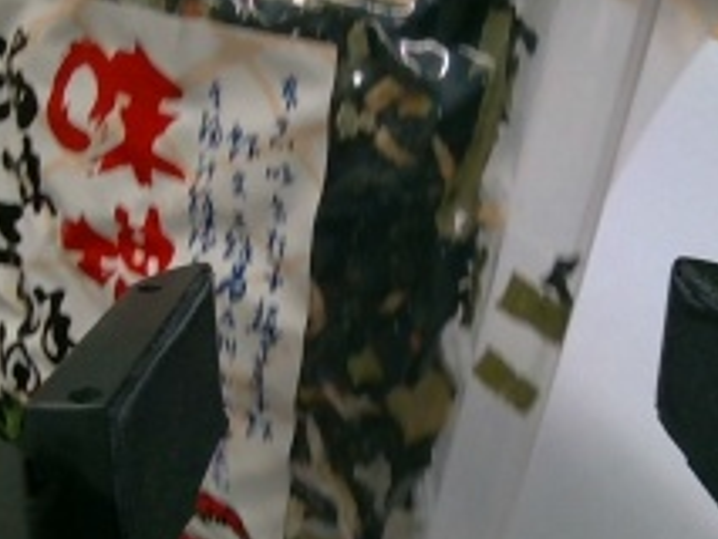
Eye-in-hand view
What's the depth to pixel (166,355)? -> Looks like 7.9 cm.
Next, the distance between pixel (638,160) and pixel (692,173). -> roughly 2.6 cm
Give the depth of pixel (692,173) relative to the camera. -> Looks like 34.7 cm.
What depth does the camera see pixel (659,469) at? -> Close to 22.2 cm.
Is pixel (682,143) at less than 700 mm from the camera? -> yes
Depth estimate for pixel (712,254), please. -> I'd say 30.8 cm.
